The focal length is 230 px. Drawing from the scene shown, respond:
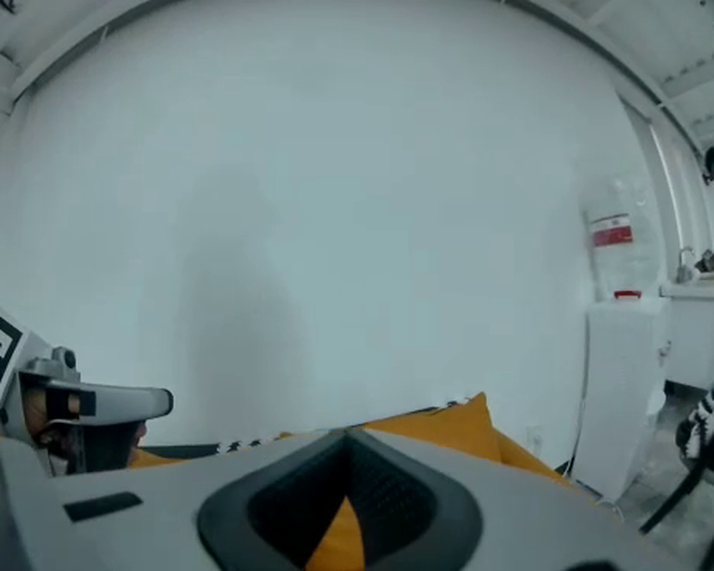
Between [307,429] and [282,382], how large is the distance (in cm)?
16.4

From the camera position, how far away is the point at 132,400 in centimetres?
11.2

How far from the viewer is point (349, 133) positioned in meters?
0.686

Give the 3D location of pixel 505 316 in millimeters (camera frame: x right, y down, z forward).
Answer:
(497, 91, 708)

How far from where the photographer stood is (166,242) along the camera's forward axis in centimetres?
59.8

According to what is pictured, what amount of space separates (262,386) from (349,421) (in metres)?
0.278

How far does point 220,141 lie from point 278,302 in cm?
56.1

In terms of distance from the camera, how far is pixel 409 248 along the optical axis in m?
0.681

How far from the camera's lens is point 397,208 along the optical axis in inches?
27.01

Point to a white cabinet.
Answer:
(635,378)

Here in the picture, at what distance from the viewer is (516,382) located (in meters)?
0.698

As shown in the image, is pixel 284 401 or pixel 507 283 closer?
pixel 284 401

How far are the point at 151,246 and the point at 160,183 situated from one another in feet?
0.710

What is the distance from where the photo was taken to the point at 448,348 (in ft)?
2.204

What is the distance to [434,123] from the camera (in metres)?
0.728

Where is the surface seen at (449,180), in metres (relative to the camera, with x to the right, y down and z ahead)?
(0.298, -0.344, 0.716)
